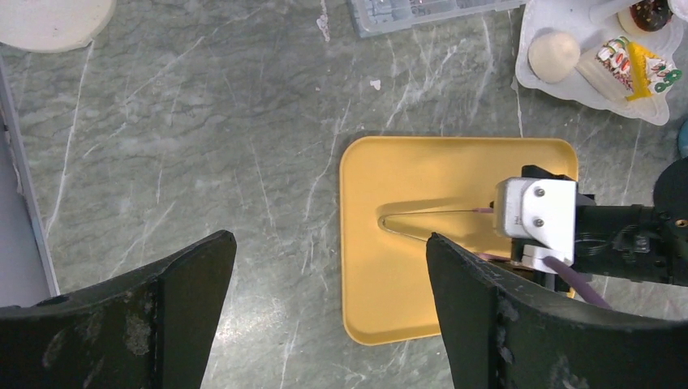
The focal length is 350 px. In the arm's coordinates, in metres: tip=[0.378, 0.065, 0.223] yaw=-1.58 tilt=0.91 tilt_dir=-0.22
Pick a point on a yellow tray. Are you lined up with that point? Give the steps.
Yellow tray: pixel (407, 174)
Where the gripper would land if lowered straight down: (284, 211)
Error right in the picture ~ 0.134 m
Error up in the picture ~ 0.040 m
Picture right, in the arm's axes = (cos(yaw), sin(yaw)) = (cos(-1.58), sin(-1.58)) = (-0.009, -1.000)
Picture up, in the arm's axes = (-sin(yaw), cos(yaw)) = (1.000, -0.009)
Move = error right * picture right + error up * picture up = 0.134 * (-0.009, -1.000) + 0.040 * (1.000, -0.009) = (0.039, -0.134) m
Goal = tip + move = (0.378, 0.065) + (0.039, -0.134) = (0.417, -0.069) m
Distance to move = sqrt(0.039**2 + (-0.134)**2) = 0.140 m
Lined up (within 0.02 m)? 0.140 >= 0.02, so no
